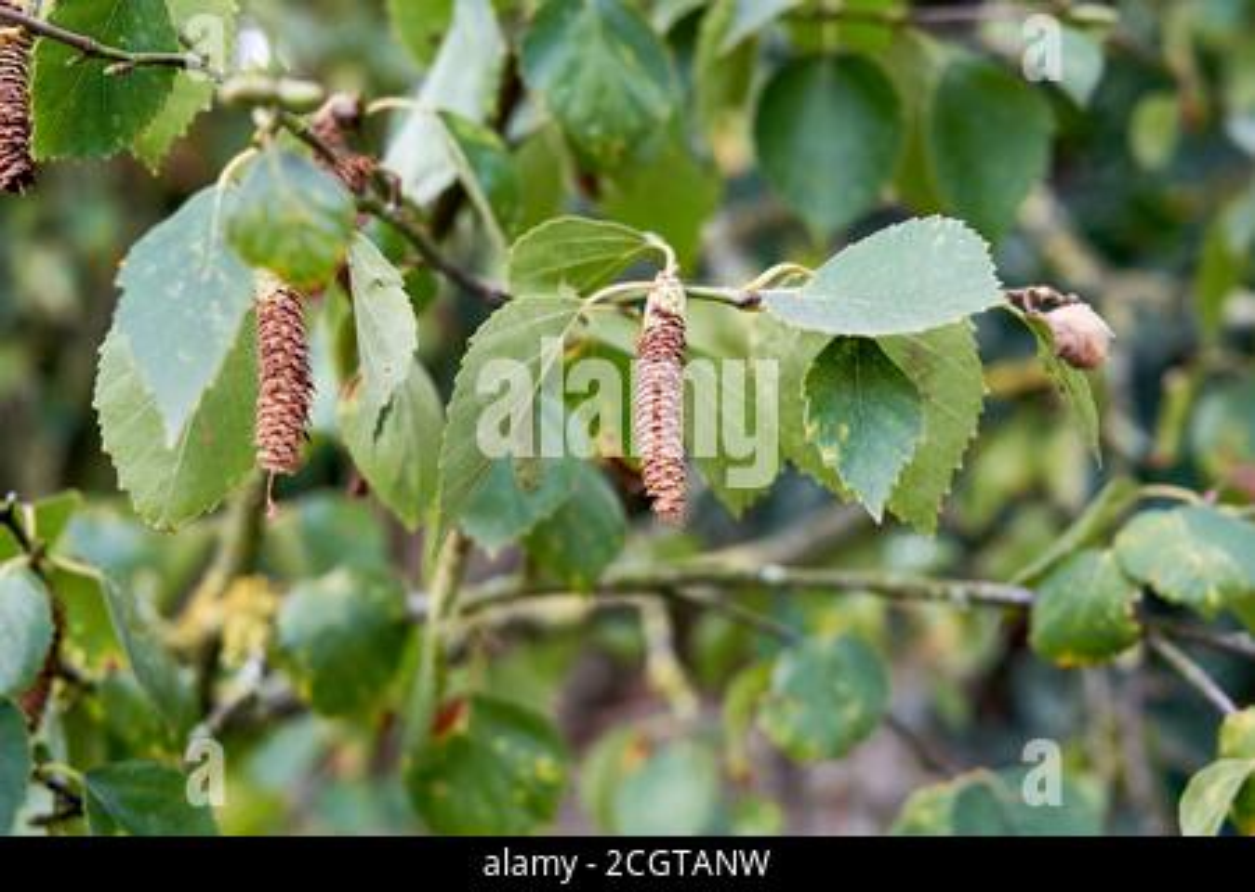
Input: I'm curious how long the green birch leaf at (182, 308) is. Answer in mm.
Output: 34 millimetres
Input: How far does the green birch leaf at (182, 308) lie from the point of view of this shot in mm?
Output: 349 millimetres
